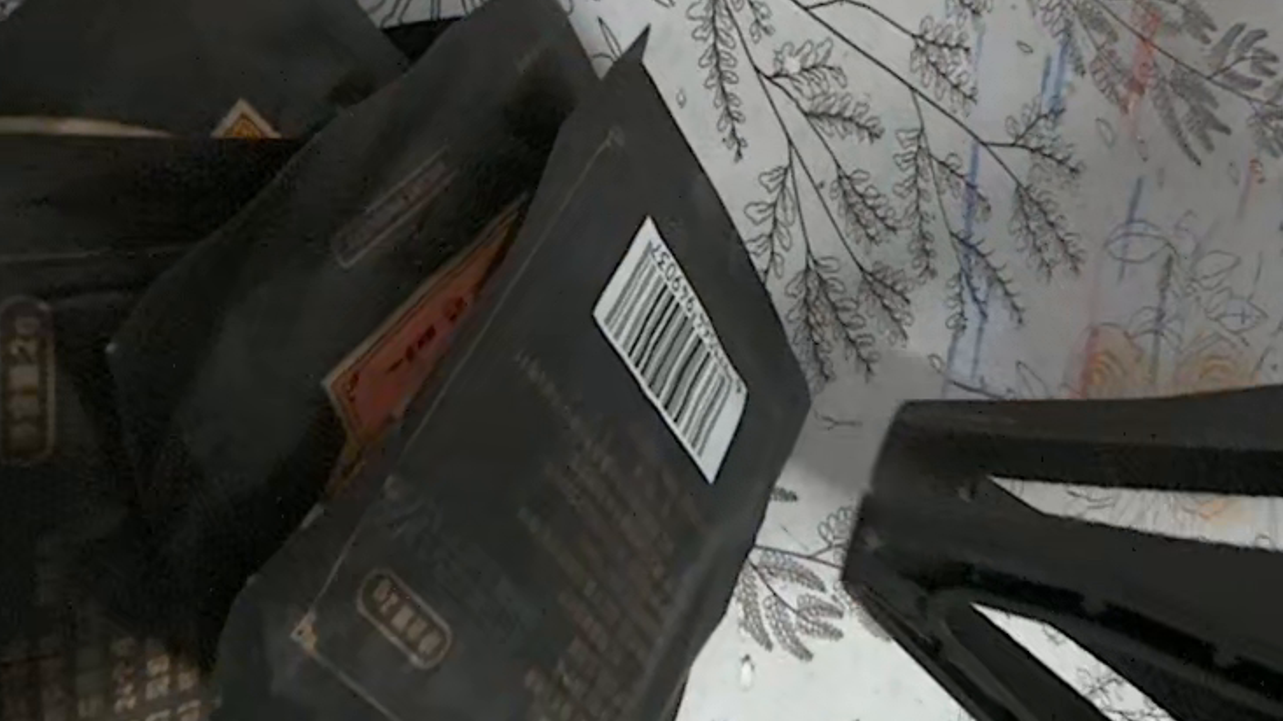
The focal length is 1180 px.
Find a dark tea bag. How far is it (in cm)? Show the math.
Pixel: (272, 350)
Edge pixels: (235, 218), (427, 368)
Apparent size = √((427 - 235)² + (368 - 218)²) = 244 px
Actual size ≈ 2.6 cm
Depth = focal length × actual size / apparent size = 1180 × 2.6 / 244 = 12.6 cm
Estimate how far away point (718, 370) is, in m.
0.17
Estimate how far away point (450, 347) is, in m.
0.13
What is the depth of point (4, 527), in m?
0.10
